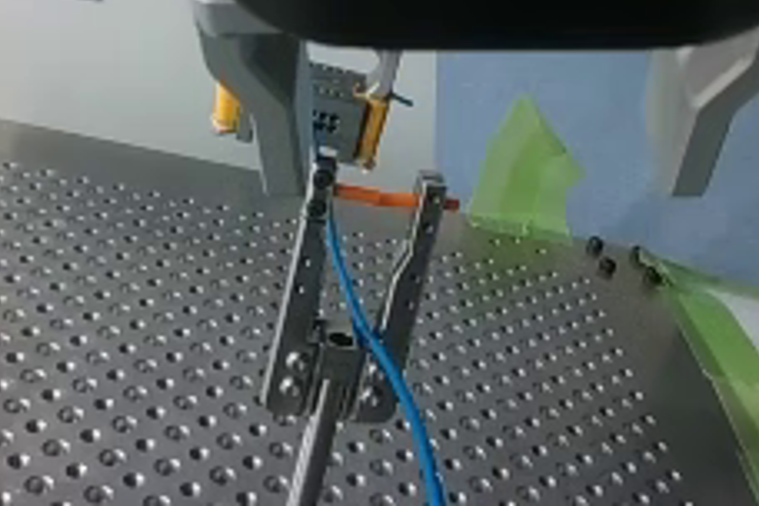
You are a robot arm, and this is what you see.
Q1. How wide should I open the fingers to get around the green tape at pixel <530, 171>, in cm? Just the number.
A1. 6.6

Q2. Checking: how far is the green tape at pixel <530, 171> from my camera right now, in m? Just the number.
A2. 0.677

